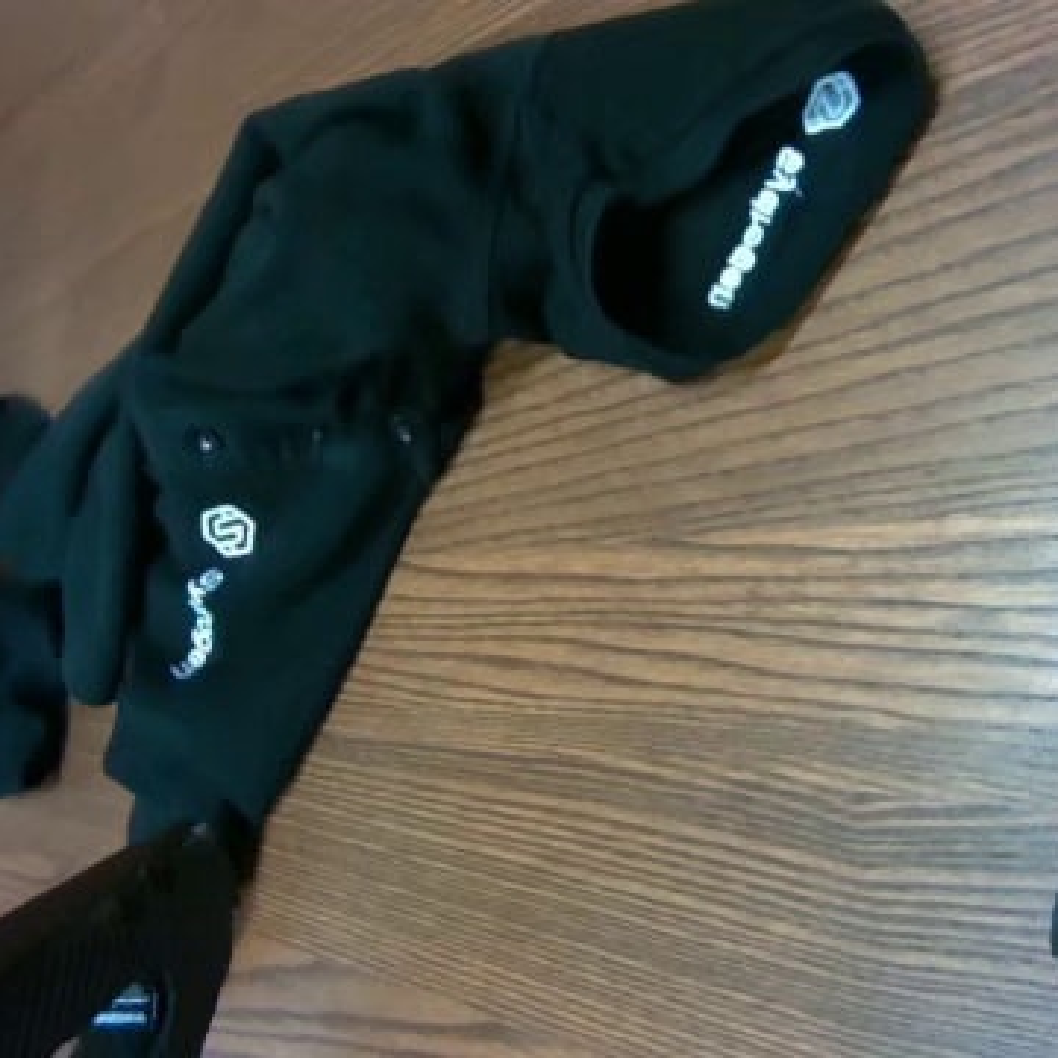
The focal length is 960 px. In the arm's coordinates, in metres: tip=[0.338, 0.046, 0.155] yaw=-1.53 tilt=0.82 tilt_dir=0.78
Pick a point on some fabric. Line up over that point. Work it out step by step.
Fabric: at (598, 189)
Going straight down, the gripper lands at: (1051, 750)
Gap right in the image ≈ -0.117 m
Gap up in the image ≈ 0.165 m
Image right, in the arm's axes = (cos(yaw), sin(yaw)) = (cos(-1.53), sin(-1.53)) = (0.041, -0.999)
Image up, in the arm's axes = (-sin(yaw), cos(yaw)) = (0.999, 0.041)
Move = gap right * image right + gap up * image up = -0.117 * (0.041, -0.999) + 0.165 * (0.999, 0.041) = (0.160, 0.124) m
New position = tip + move = (0.338, 0.046) + (0.160, 0.124) = (0.498, 0.170) m
Distance to move = sqrt(0.160^2 + 0.124^2) = 0.202 m
Lined up before the move (within 0.02 m)? 0.202 >= 0.02, so no
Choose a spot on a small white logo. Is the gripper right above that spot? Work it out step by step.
Small white logo: at (224, 524)
Going straight down, the gripper lands at: (1051, 750)
Gap right in the image ≈ -0.300 m
Gap up in the image ≈ 0.073 m
Image right, in the arm's axes = (cos(yaw), sin(yaw)) = (cos(-1.53), sin(-1.53)) = (0.041, -0.999)
Image up, in the arm's axes = (-sin(yaw), cos(yaw)) = (0.999, 0.041)
Move = gap right * image right + gap up * image up = -0.300 * (0.041, -0.999) + 0.073 * (0.999, 0.041) = (0.061, 0.303) m
New position = tip + move = (0.338, 0.046) + (0.061, 0.303) = (0.399, 0.349) m
Distance to move = sqrt(0.061^2 + 0.303^2) = 0.309 m
Lined up (within 0.02 m)? 0.309 >= 0.02, so no
